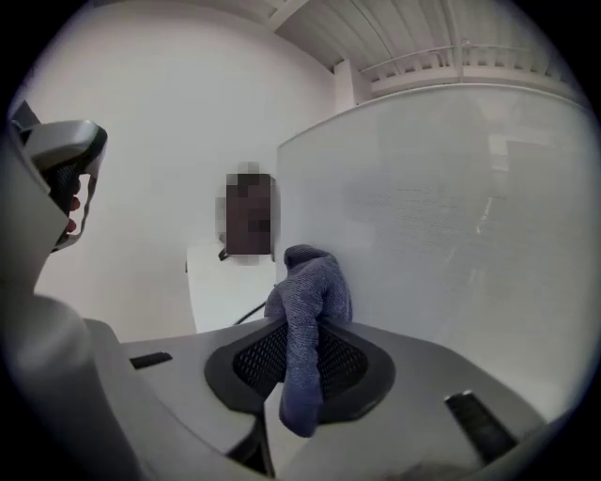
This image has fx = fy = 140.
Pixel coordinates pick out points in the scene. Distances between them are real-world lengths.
The segment joining point (223, 263) and point (176, 212) has a length of 0.411 m.
Of point (259, 231) and point (207, 292), nearest the camera position is point (207, 292).
The range from the camera to point (223, 263) is 0.496 m.
In this image, the depth of point (176, 212) is roughly 0.565 m.
